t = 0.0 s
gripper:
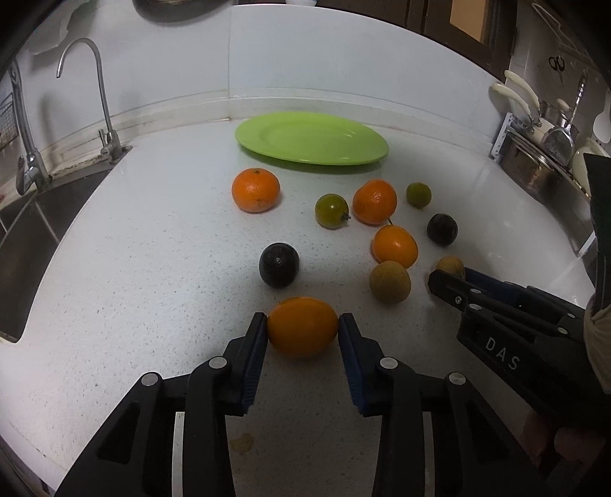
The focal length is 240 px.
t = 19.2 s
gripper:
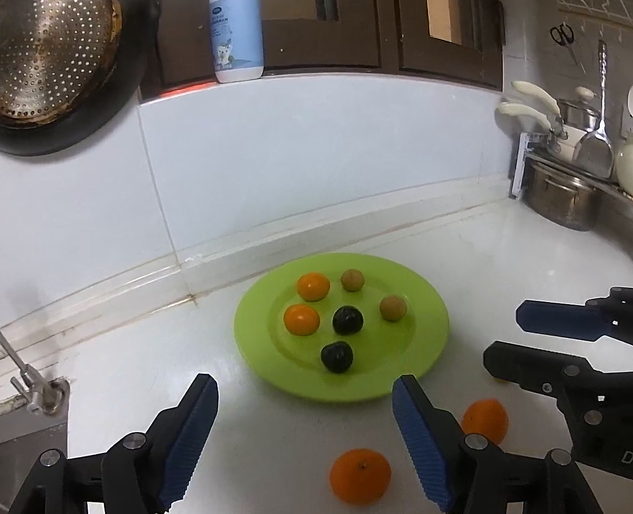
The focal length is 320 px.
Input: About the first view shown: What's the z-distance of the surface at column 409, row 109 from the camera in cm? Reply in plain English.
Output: Roughly 41.1 centimetres.
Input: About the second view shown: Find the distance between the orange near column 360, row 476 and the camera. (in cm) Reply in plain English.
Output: Depth: 16.0 centimetres.
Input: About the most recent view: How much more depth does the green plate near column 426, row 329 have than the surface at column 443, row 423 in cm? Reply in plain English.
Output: That's about 21.7 centimetres.
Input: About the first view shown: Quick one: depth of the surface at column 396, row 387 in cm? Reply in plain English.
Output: 6.2 centimetres or so.
